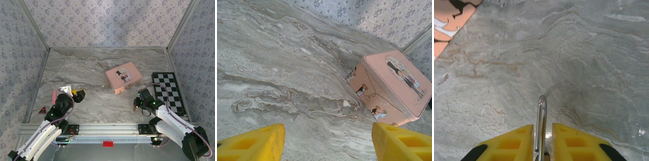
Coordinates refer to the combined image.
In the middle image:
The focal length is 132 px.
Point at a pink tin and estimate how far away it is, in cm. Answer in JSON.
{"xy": [395, 84], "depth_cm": 29.7}
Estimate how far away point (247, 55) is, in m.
0.26
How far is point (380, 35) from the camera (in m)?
0.73
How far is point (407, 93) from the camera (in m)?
0.30
